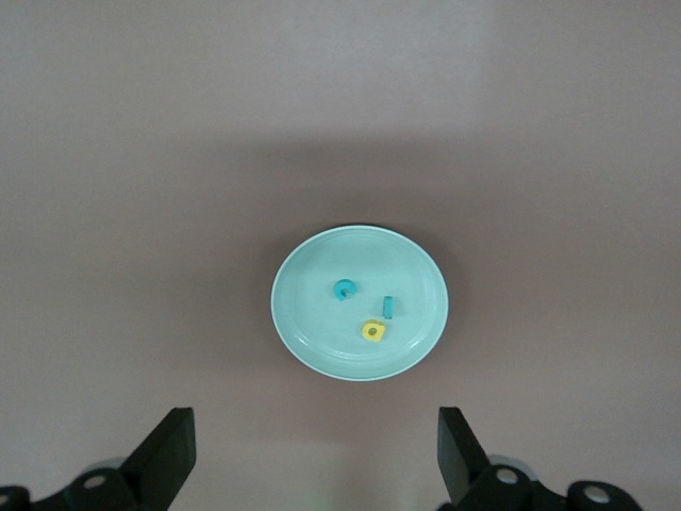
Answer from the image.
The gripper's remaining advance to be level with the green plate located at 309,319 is 33 centimeters.
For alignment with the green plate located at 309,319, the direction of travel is left.
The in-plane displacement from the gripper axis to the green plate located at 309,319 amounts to 3 centimeters to the left and 4 centimeters down.
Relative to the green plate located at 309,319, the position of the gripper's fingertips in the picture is lower.
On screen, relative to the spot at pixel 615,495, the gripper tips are higher.
